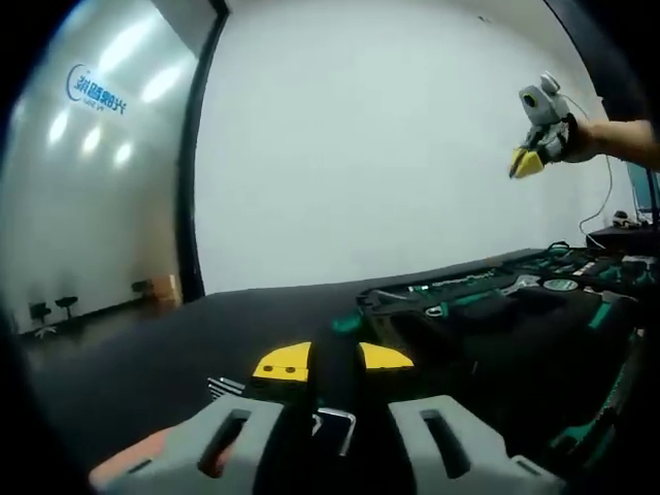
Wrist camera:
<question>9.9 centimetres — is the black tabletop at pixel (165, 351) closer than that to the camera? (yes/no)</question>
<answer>No.</answer>
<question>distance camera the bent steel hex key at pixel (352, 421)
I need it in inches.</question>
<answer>Approx. 4.4 inches.</answer>
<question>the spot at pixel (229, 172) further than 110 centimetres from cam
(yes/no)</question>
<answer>No.</answer>
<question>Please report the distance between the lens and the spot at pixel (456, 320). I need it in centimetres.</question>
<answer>Approx. 16.9 centimetres.</answer>
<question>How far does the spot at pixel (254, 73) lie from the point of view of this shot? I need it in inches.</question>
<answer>Approx. 23.5 inches.</answer>
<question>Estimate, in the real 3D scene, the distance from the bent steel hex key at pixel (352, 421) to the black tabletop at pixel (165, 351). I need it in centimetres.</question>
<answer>Approx. 26.2 centimetres.</answer>
